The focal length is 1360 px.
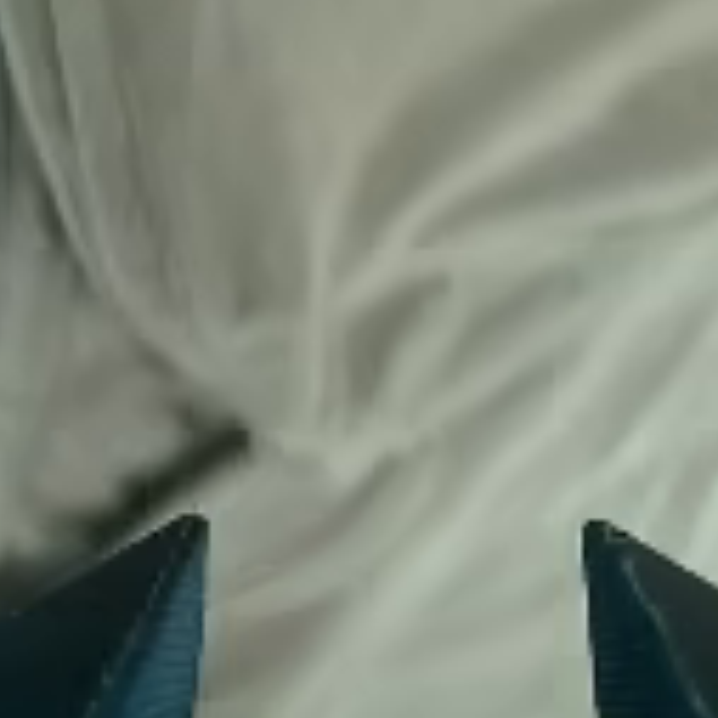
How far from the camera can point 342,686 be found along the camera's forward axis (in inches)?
10.76

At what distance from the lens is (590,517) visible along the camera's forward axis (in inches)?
11.43

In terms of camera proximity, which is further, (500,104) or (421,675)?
(421,675)

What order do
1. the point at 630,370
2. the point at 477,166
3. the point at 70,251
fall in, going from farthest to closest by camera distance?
the point at 630,370, the point at 477,166, the point at 70,251

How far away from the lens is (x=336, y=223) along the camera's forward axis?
0.682ft

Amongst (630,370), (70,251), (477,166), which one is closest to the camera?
(70,251)

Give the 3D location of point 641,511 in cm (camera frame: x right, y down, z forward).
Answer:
(6.3, 3.4, 30.2)

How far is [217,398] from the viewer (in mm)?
209

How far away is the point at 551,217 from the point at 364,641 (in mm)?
93

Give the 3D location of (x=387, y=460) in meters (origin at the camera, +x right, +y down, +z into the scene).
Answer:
(0.005, 0.018, 0.244)

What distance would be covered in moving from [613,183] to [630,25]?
0.098 ft

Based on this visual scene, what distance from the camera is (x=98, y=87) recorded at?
171mm

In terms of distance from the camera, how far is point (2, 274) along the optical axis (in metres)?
0.17

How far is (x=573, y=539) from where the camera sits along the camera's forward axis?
0.29 metres

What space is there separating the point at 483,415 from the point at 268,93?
0.287ft

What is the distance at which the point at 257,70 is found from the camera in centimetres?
18.5

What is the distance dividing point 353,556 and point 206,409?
0.191 ft

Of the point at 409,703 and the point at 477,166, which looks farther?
the point at 409,703

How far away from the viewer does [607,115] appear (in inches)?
8.99

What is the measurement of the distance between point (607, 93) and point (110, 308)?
0.09 m

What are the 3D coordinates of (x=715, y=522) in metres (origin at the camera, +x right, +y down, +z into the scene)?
(0.086, 0.040, 0.324)

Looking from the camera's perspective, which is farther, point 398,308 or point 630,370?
point 630,370

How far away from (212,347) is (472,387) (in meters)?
0.06
